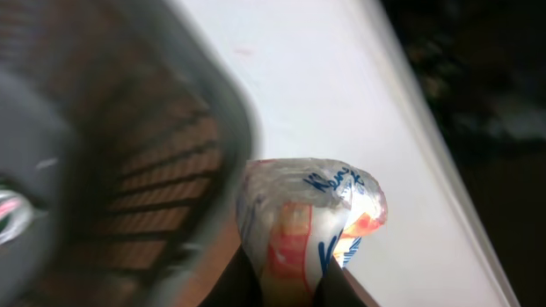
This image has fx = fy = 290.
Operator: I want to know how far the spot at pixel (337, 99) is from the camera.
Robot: approx. 489 mm
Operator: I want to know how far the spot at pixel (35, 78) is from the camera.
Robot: approx. 355 mm
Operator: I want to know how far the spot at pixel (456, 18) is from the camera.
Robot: approx. 406 mm
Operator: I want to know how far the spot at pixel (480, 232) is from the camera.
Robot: approx. 598 mm
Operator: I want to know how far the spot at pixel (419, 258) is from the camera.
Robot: approx. 714 mm
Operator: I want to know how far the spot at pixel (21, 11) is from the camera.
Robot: approx. 286 mm
